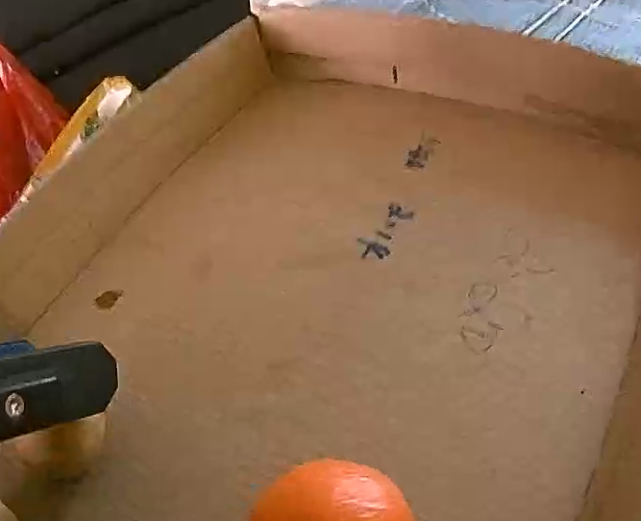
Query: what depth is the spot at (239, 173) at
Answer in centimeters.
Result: Roughly 24.1 cm.
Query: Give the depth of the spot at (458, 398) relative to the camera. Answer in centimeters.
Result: It's about 15.3 cm away.
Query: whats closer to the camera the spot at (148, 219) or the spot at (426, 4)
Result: Closer: the spot at (148, 219)
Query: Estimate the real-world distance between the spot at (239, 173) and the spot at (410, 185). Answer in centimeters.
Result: The distance is about 7.0 cm.
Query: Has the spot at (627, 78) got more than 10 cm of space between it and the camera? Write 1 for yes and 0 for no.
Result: 1
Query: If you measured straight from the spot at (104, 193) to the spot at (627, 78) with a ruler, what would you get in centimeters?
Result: Looks like 21.0 cm.
